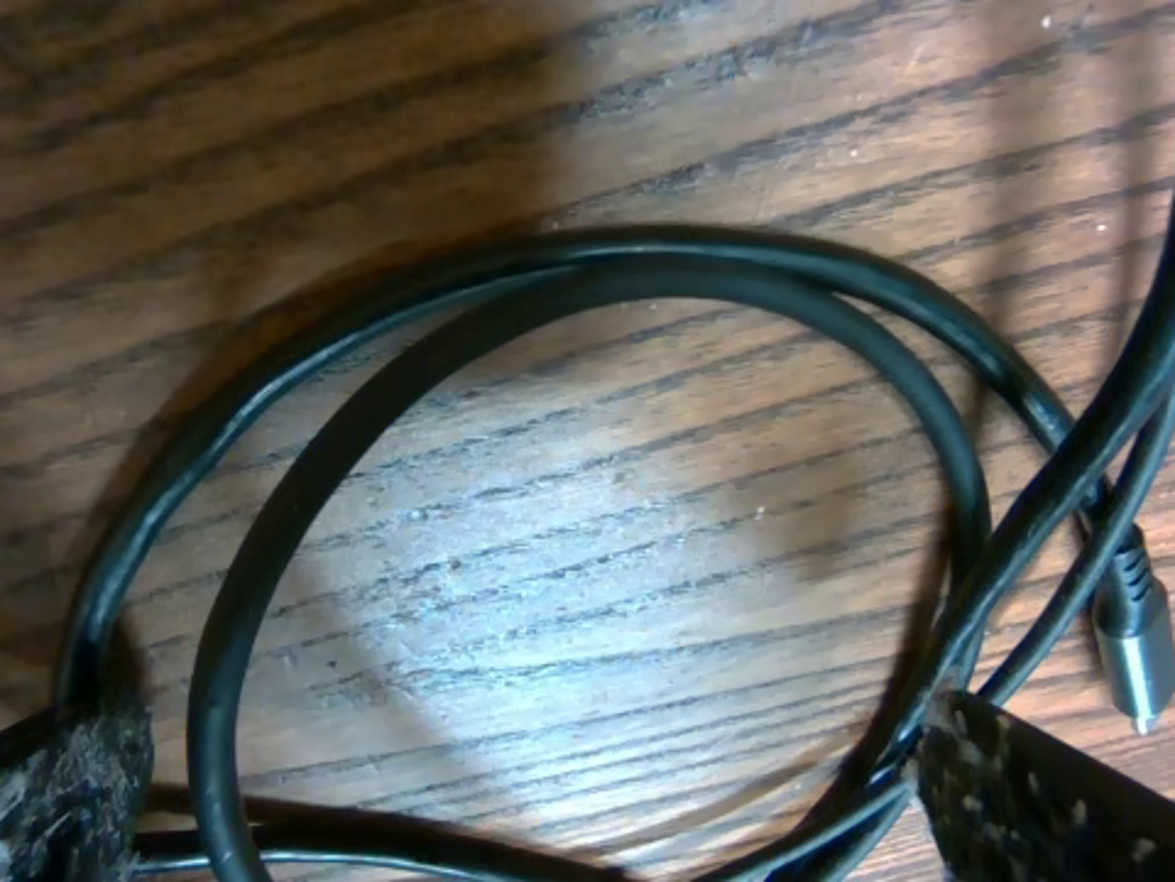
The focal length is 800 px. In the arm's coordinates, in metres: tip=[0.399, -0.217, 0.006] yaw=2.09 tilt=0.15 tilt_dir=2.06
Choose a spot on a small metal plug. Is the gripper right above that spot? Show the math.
Small metal plug: pixel (1134, 643)
Spot straight below the gripper: (522, 652)
Offset right in the image ≈ 0.090 m
Offset up in the image ≈ -0.004 m
Image right, in the arm's axes = (cos(yaw), sin(yaw)) = (cos(2.09), sin(2.09)) = (-0.496, 0.868)
Image up, in the arm's axes = (-sin(yaw), cos(yaw)) = (-0.868, -0.496)
Move = offset right × image right + offset up × image up = 0.090 × (-0.496, 0.868) + (-0.004) × (-0.868, -0.496) = (-0.041, 0.080) m
New position = tip + move = (0.399, -0.217) + (-0.041, 0.080) = (0.358, -0.137) m
Length of the move = √((-0.041)² + 0.080²) = 0.090 m
Lined up (within 0.02 m)? 0.090 ≥ 0.02, so no
